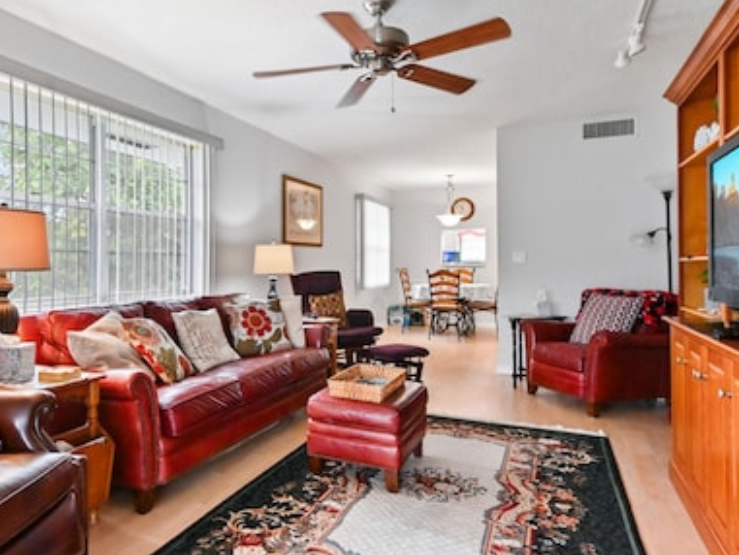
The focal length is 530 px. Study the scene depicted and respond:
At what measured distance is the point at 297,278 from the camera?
5.42 m

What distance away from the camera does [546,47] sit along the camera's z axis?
3.67 m

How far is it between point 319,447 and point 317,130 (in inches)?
147

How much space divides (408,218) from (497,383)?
206 inches

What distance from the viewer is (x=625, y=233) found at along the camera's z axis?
5354mm

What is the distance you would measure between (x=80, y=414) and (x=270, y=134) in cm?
383

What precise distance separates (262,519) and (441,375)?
11.0 feet

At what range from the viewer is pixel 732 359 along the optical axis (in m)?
1.90

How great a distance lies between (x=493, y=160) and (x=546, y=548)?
5858mm

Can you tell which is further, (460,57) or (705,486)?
(460,57)

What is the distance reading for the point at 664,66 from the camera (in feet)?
13.8

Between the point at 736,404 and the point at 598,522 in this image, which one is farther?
the point at 598,522

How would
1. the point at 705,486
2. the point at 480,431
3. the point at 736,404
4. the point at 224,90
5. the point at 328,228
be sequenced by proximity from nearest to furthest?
the point at 736,404 < the point at 705,486 < the point at 480,431 < the point at 224,90 < the point at 328,228

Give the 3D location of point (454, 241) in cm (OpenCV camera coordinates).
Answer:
(146, -63, 962)

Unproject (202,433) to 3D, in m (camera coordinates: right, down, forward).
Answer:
(-0.85, 0.79, 2.57)

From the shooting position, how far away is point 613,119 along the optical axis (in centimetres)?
535

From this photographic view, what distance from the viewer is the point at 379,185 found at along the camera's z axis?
29.4ft

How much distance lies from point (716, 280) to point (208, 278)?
3.51m

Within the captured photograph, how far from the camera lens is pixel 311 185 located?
248 inches

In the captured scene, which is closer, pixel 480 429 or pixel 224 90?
pixel 480 429

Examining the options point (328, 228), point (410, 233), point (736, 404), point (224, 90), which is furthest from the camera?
point (410, 233)

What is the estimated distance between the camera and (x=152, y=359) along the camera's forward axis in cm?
276

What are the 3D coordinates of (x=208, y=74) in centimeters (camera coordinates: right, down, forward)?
(-121, -150, 386)
